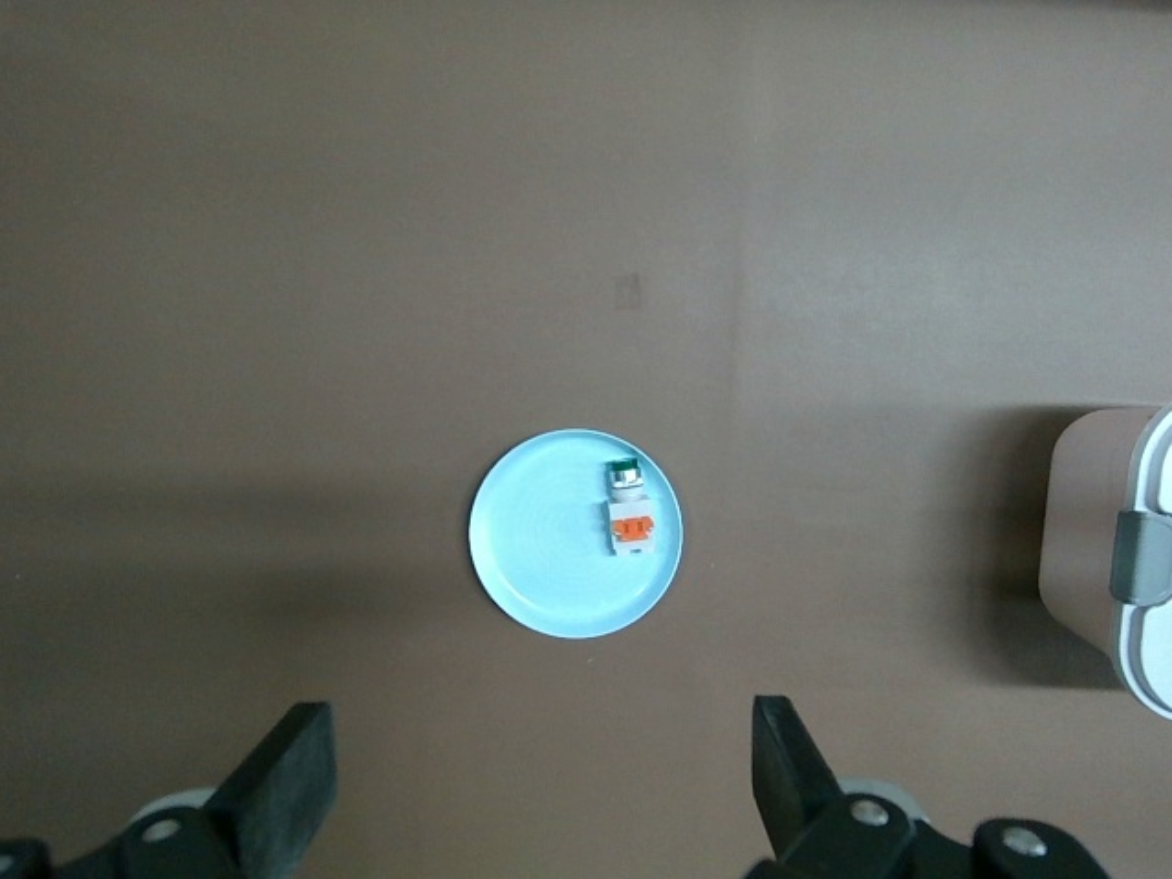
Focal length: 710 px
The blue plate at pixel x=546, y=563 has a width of 187 mm.
